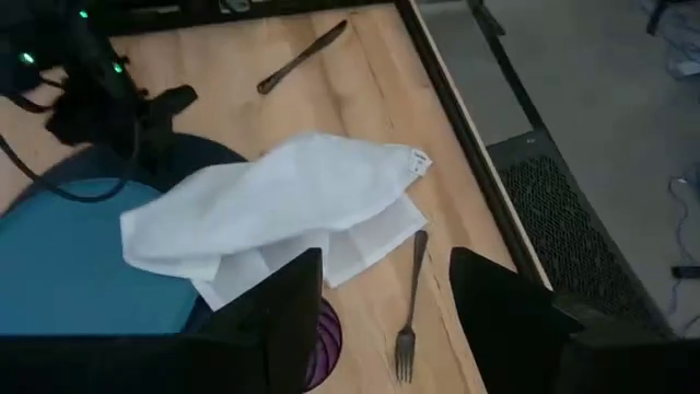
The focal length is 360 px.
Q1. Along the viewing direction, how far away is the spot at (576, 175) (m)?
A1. 1.590 m

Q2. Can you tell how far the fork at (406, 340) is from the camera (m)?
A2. 0.472 m

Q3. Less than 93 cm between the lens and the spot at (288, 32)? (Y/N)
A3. Y

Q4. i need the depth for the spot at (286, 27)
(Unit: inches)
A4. 25.2 in

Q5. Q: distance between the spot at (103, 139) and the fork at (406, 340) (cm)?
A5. 45.4 cm

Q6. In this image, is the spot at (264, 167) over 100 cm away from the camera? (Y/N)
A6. N

